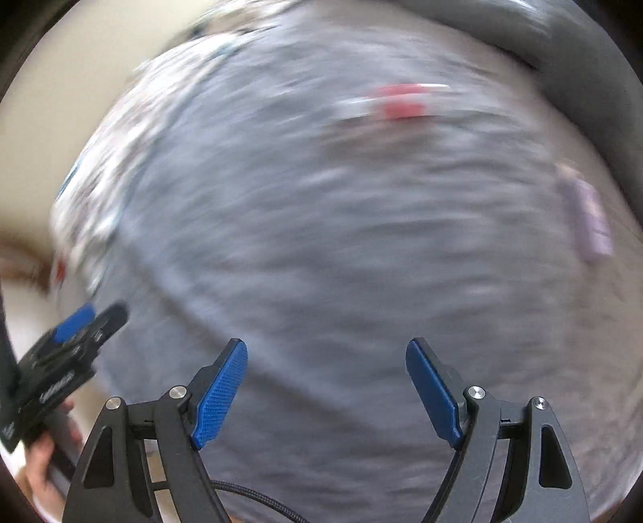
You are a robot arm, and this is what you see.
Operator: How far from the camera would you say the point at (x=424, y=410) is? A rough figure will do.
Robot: roughly 8 inches
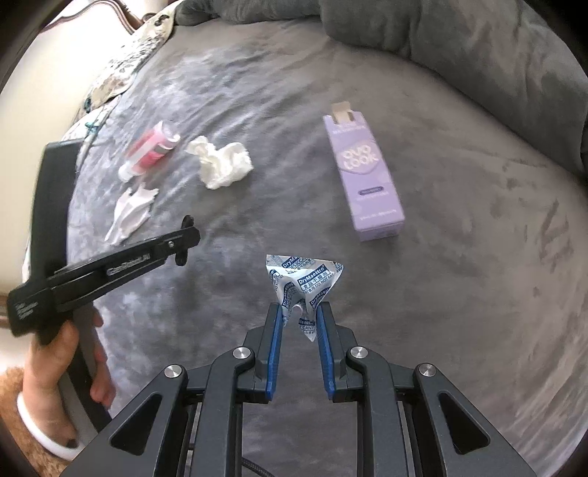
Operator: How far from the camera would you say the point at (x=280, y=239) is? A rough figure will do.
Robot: roughly 8 inches
